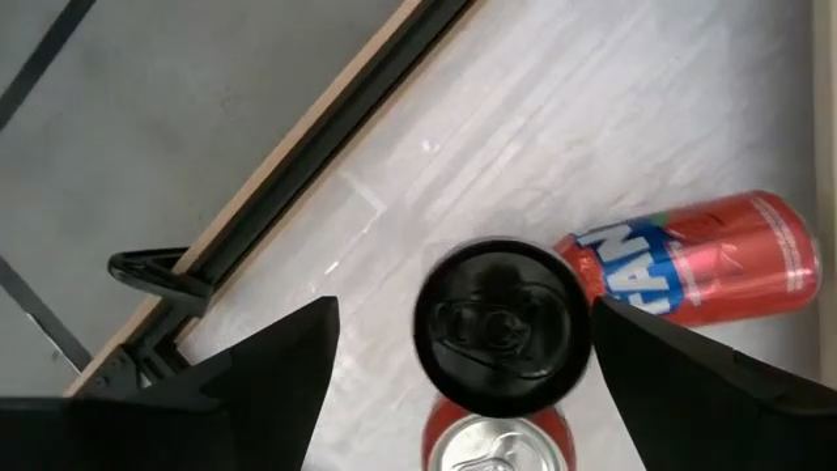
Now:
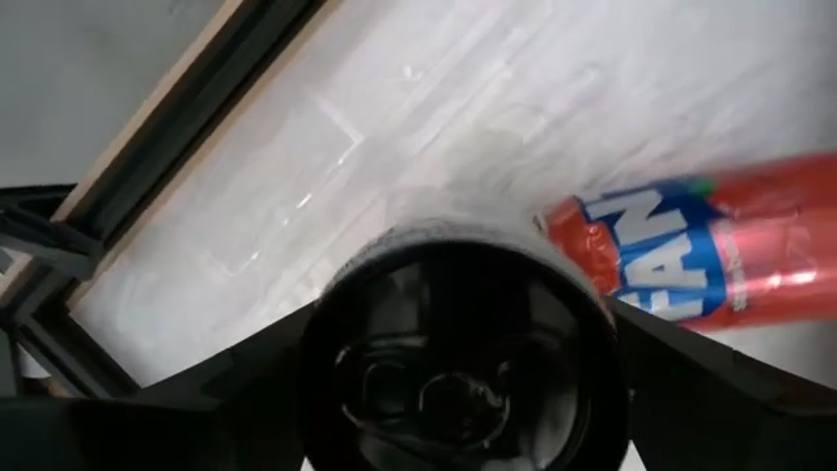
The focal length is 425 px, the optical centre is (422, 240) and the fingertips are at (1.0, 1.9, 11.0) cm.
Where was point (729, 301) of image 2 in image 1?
[687, 299]
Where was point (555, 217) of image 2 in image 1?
[559, 248]
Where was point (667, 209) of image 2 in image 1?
[635, 236]
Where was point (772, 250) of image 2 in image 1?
[711, 260]
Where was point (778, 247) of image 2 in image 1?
[715, 258]
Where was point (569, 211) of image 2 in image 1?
[568, 243]
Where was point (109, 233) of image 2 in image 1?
[217, 280]
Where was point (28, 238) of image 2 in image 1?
[160, 284]
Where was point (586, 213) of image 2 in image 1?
[578, 243]
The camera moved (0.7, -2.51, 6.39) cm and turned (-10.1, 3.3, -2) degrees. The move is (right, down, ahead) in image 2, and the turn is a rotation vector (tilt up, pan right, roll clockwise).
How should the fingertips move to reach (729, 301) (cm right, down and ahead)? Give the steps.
In image 1: (687, 299)
Lens distortion: small
Corrected for the turn = (687, 299) rotated by (10.1, -3.3, 2) degrees = (651, 231)
Disparity in x = 651 - 729 = -78 px
Pixels from centre = 651 - 422 = 229 px
Depth = (focal length * move right - pixels from centre * move ahead) / disparity = (425 * 0.7 - 229 * 6.39) / (-78) = (297.5 - 1463.31) / (-78) = -1165.81 / (-78) = 14.9 cm
Right of the camera ≈ 10.9 cm
Down from the camera ≈ 2.2 cm
Offset = (right, down, depth) - fingertips = (10.9, 2.2, 14.9) - (1.0, 1.9, 11.0) = (9.9, 0.3, 3.9) cm
Would the fingertips close on that exact spot? no
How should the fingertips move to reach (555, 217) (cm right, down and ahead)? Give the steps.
In image 1: (559, 248)
Lens distortion: small
Corrected for the turn = (559, 248) rotated by (10.1, -3.3, 2) degrees = (535, 177)
Disparity in y = 177 - 217 = -40 px
Pixels from centre = 177 - 240 = -63 px
Depth = (focal length * move down - pixels from centre * move ahead) / disparity = (425 * (-2.51) - (-63) * 6.39) / (-40) = (-1066.75 - (-402.57)) / (-40) = -664.18 / (-40) = 16.6 cm
Right of the camera = (x - centre x) * depth / focal length = (555 - 422) * 16.6 / 425 = 5.2 cm
Down from the camera = (y - centre y) * depth / focal length = (217 - 240) * 16.6 / 425 = -0.9 cm
Offset = (right, down, depth) - fingertips = (5.2, -0.9, 16.6) - (1.0, 1.9, 11.0) = (4.2, -2.8, 5.6) cm
Would the fingertips close on that exact spot? no
